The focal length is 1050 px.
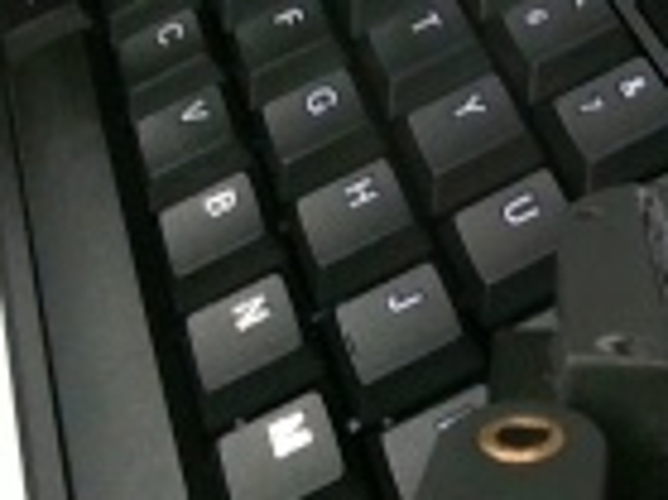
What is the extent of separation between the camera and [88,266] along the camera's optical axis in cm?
16.1

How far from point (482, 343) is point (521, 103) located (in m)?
0.038

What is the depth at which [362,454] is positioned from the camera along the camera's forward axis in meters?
0.133

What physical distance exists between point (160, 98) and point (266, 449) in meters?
0.065

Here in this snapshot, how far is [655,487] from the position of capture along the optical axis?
70 mm

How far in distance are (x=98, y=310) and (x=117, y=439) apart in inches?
0.82

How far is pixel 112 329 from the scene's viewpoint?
154 millimetres

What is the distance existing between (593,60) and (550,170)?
0.067ft

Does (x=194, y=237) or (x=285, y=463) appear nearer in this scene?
(x=285, y=463)

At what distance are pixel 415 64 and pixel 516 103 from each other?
0.64 inches

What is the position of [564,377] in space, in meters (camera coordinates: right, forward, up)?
(0.016, 0.070, -0.009)

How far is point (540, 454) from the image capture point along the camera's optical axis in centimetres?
6.5

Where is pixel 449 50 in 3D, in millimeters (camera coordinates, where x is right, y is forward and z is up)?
(17, 154, 30)

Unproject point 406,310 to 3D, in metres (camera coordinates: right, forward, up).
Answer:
(0.010, 0.135, -0.008)

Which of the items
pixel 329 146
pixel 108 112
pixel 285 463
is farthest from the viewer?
pixel 108 112

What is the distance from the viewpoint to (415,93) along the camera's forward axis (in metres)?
0.152

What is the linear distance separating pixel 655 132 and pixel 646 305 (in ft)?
0.208

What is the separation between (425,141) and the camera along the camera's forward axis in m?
0.146

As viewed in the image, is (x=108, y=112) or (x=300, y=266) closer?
(x=300, y=266)

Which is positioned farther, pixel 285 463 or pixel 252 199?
pixel 252 199

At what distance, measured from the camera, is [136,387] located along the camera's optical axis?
14.7 centimetres

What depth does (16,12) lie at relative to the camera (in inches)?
7.77

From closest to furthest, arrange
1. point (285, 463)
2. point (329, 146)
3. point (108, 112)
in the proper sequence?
point (285, 463) < point (329, 146) < point (108, 112)
